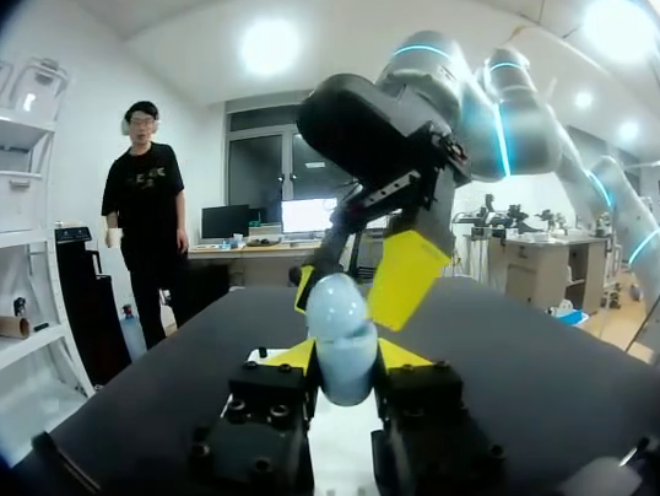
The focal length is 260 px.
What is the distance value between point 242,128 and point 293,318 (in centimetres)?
306.4

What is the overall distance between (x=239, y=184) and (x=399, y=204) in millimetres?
3074

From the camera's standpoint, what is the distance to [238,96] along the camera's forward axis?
253.2cm

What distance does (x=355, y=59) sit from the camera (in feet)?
6.63

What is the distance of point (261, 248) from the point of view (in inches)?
85.69

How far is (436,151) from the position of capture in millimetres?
121

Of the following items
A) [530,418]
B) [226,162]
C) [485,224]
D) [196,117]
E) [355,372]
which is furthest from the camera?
[226,162]

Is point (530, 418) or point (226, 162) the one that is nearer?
point (530, 418)

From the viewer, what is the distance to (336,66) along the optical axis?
2151 mm

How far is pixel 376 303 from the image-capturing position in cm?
10.2

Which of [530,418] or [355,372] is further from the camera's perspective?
[530,418]

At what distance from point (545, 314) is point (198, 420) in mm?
523

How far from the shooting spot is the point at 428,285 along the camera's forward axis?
0.10m

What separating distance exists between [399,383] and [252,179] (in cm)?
313.6

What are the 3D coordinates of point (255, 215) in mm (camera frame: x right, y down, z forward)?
(-853, -369, 2864)

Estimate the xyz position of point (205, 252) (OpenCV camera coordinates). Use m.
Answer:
(-1.066, 0.039, 2.030)

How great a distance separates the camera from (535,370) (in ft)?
0.64

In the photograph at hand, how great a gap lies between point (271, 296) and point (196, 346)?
29.9cm

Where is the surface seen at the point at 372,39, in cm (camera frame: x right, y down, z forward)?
(34.0, -182.6, 170.2)

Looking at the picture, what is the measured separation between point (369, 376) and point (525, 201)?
11.481ft

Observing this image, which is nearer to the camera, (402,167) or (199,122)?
(402,167)

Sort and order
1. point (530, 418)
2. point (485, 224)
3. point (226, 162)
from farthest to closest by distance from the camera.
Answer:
point (226, 162) > point (485, 224) > point (530, 418)

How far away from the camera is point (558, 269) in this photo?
1.19 m
